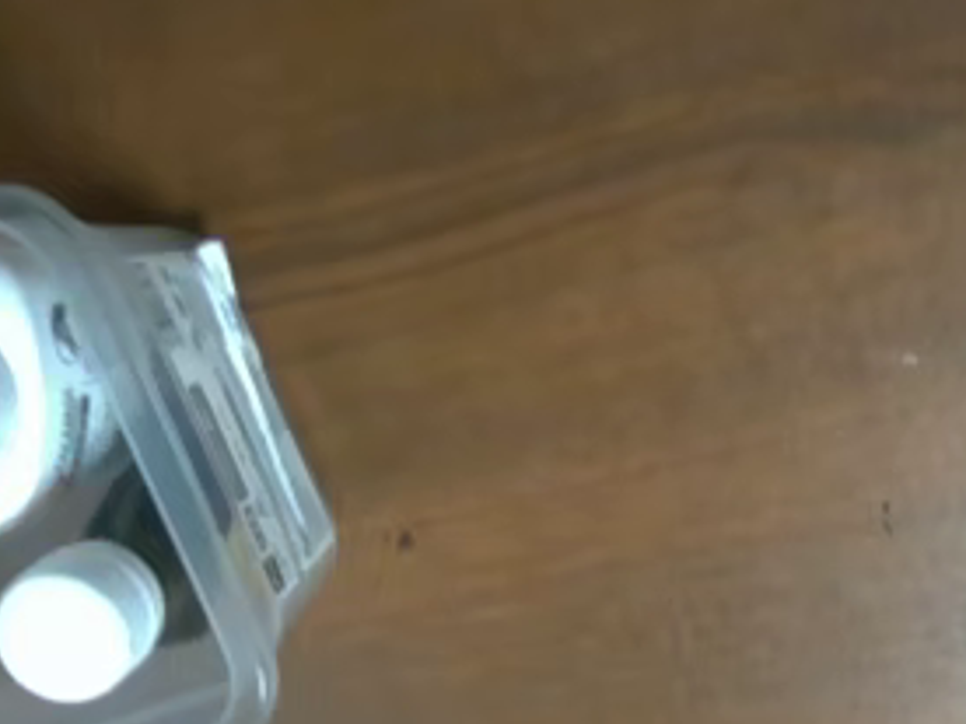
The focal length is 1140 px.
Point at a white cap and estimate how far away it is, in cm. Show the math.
Pixel: (78, 620)
Edges: (18, 679), (139, 558)
Size in pixels = √((139 - 18)² + (679 - 558)²) = 171 px
True size ≈ 3.5 cm
Distance = focal length · true size / size in pixels = 1140 · 3.5 / 171 = 23.3 cm
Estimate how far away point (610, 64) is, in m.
0.307
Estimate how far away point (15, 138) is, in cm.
33.0
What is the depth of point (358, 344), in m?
0.332
